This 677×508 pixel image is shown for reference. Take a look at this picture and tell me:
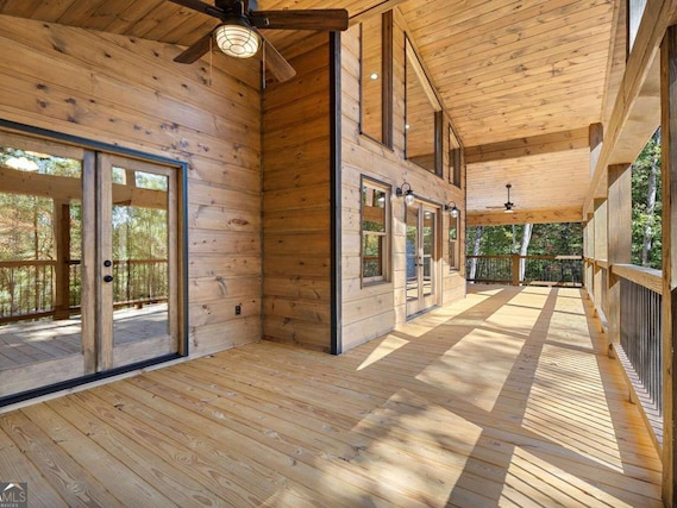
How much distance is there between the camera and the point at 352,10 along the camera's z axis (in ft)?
10.6

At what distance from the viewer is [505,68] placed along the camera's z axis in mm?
5668

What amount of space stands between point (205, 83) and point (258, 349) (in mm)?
2921

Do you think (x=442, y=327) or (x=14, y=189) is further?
(x=442, y=327)

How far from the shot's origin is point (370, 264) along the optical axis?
4287 mm

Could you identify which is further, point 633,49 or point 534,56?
point 534,56

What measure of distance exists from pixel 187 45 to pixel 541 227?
764 inches

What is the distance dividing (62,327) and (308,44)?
365 centimetres

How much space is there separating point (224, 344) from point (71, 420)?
5.36 feet

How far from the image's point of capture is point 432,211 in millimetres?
6268

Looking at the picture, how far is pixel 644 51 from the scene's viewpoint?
5.86 ft

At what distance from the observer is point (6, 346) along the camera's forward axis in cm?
233

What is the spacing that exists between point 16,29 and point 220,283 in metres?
2.53

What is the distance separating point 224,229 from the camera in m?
3.71

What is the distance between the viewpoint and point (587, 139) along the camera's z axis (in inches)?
268

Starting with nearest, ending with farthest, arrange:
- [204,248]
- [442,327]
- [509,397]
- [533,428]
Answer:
[533,428]
[509,397]
[204,248]
[442,327]

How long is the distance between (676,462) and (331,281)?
2658 millimetres

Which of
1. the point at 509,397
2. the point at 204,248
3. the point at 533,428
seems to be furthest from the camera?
the point at 204,248

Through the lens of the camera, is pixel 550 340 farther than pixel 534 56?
No

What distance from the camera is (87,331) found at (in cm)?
270

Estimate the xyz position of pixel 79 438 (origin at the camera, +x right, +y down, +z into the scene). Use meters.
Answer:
(-1.50, 1.06, 1.90)

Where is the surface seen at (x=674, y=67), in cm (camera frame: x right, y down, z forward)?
(134, -75, 137)

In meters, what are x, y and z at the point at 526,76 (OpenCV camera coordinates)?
(3.21, -3.03, 5.78)
